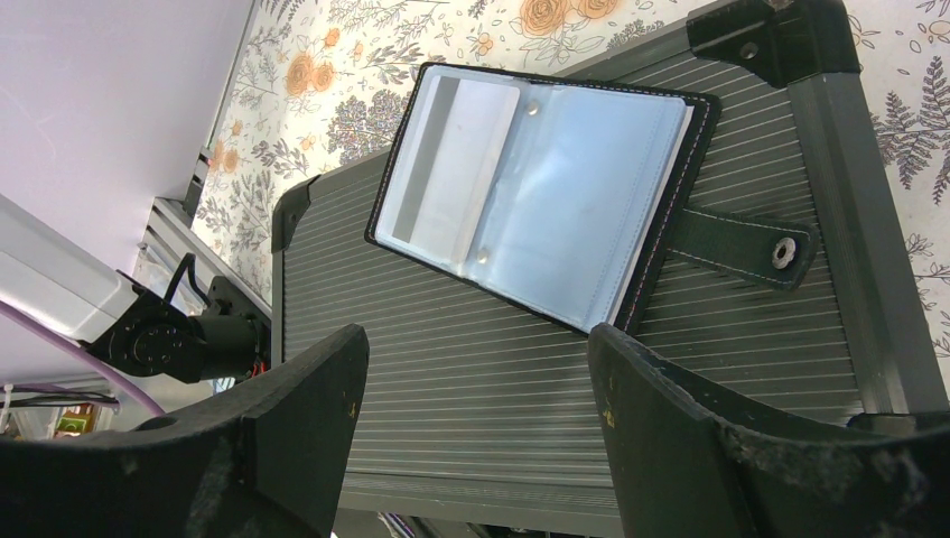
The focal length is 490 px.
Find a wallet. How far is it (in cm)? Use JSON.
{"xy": [542, 167], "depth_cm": 21.1}
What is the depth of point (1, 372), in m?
0.648
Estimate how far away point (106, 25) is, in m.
0.538
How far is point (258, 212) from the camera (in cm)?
52.1
